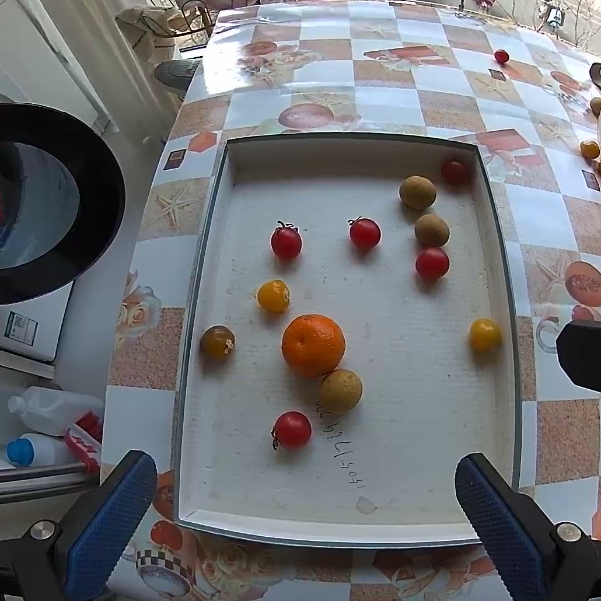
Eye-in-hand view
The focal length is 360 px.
Question: If sunlight bounced off a mirror at the orange at x=311, y=342 and landed on the brown fruit at x=418, y=192, which way in the frame would the reflected light travel, left or right?
(A) left
(B) right
Answer: (B)

Question: Sharing only one half of the picture, left or right, which half would mostly show the white tray at x=432, y=405?
(A) left
(B) right
Answer: (B)

Question: After a quarter turn clockwise of the image, which of the red tomato at x=292, y=429 or the brown fruit at x=418, y=192 lies closer to the right edge?
(A) the red tomato
(B) the brown fruit
Answer: (B)

Question: If the robot pushed the red tomato at x=292, y=429 sideways toward the brown fruit at x=418, y=192, would it push to the right or left, as seen by the camera?
(A) left
(B) right
Answer: (B)

